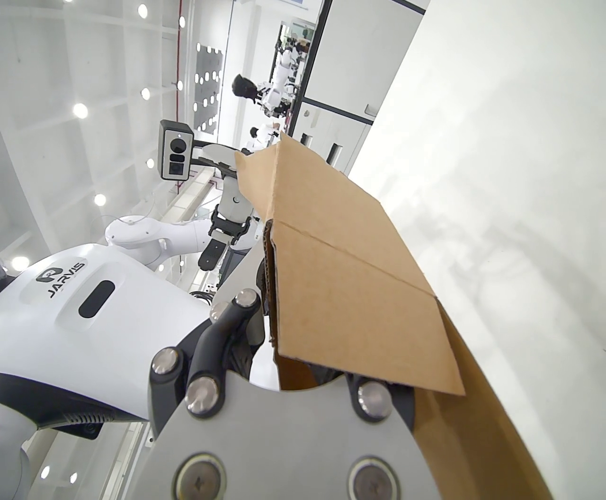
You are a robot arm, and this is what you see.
Quick sanity check: the spot at pixel column 194, row 143 more than 46cm out from the camera?
=> no
Quick sanity check: the spot at pixel column 138, row 21 more than 700cm out from the camera?
=> no
Quick sanity check: the spot at pixel column 462, row 15 more than 17cm out from the camera?
=> yes
